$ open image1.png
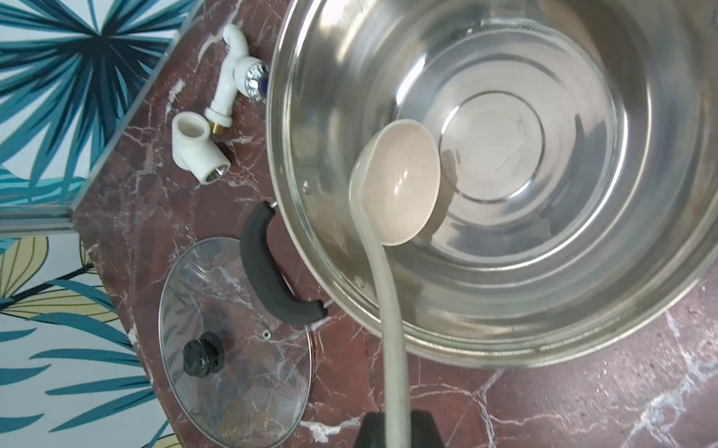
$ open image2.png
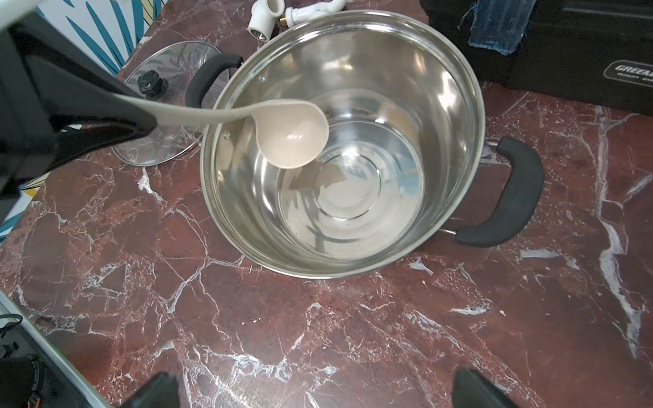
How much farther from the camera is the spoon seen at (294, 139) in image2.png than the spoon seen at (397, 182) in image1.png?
97 millimeters
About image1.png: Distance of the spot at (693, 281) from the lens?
132 millimeters
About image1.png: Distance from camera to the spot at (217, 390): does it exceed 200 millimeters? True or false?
true
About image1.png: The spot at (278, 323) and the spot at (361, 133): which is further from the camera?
the spot at (278, 323)
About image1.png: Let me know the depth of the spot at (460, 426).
302 millimeters
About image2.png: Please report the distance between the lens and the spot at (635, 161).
316 millimeters
